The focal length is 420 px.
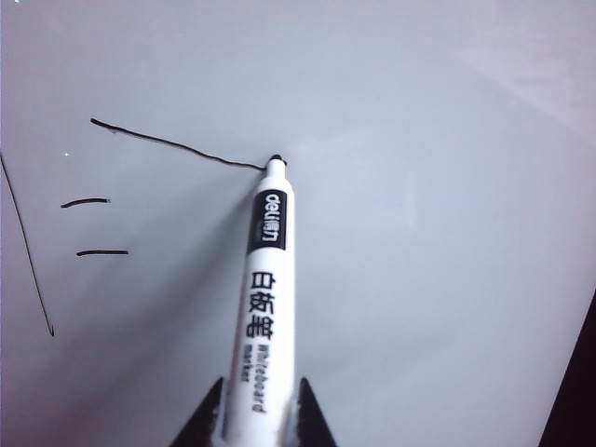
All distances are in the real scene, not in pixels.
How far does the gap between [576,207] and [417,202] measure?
0.057 m

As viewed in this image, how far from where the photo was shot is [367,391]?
22.6 centimetres

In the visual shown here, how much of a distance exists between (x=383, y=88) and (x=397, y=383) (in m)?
0.148

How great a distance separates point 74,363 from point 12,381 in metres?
0.063

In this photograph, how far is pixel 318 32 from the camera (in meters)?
0.148

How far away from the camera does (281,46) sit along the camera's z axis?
0.152 m

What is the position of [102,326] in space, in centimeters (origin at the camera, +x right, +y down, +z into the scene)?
(-11.4, 5.9, 24.2)

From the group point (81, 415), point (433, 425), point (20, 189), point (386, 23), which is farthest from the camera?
point (81, 415)

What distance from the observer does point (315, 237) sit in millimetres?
187

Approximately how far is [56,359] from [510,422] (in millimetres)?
265

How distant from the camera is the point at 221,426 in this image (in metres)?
0.086

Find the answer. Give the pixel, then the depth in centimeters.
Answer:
(176, 144), 17.9 centimeters

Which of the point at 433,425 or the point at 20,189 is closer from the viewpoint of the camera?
the point at 20,189

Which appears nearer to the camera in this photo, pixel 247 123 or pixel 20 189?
pixel 247 123

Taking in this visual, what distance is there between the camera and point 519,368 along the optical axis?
0.199m

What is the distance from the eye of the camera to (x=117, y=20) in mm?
160

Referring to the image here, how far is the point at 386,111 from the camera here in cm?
15.5

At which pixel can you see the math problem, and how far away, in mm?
[93, 226], 209 mm

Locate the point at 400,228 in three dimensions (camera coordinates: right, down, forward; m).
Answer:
(0.041, 0.003, 0.177)
